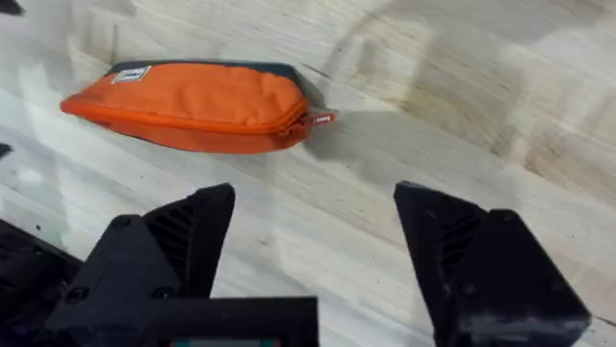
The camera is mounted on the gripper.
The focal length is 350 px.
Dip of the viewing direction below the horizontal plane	66°
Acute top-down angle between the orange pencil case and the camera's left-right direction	0°
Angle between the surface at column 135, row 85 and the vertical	26°
